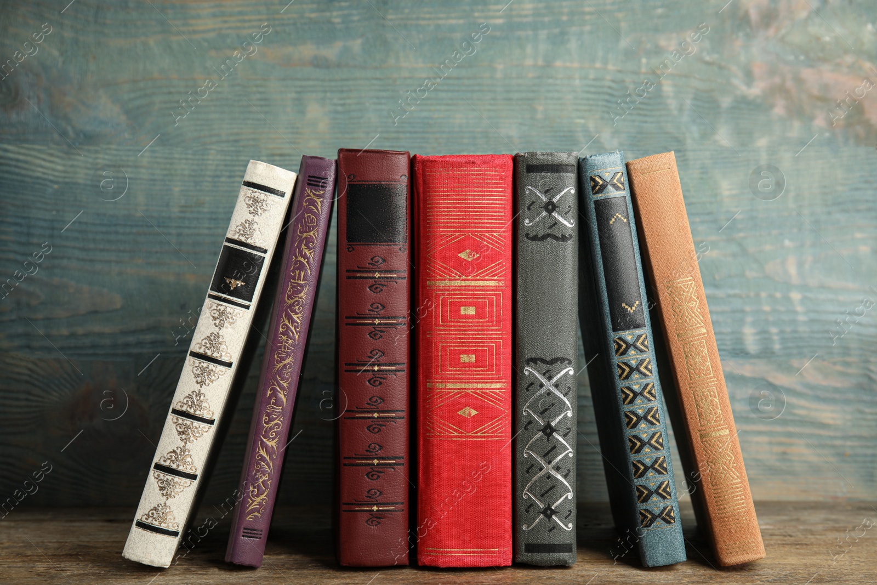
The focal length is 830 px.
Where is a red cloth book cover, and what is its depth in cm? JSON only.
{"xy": [464, 361], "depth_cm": 41.1}
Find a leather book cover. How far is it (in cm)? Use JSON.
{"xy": [375, 356], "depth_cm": 40.7}
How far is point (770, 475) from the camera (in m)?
0.54
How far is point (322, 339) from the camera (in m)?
0.54
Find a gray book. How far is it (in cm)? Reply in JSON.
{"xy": [546, 359], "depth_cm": 41.3}
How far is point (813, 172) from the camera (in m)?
0.55
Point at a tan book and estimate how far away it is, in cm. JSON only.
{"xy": [694, 362], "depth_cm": 41.8}
